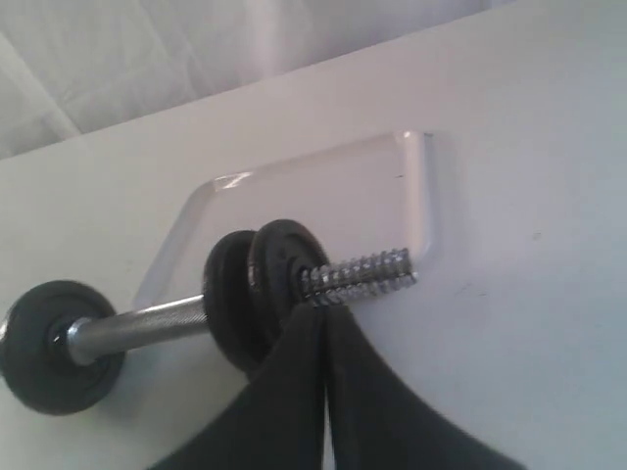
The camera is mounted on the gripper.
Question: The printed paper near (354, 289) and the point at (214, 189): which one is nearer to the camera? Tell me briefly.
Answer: This photo doesn't show any printed paper.

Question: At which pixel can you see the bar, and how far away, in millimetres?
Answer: (138, 326), 338mm

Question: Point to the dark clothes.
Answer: I can't find the dark clothes in this picture.

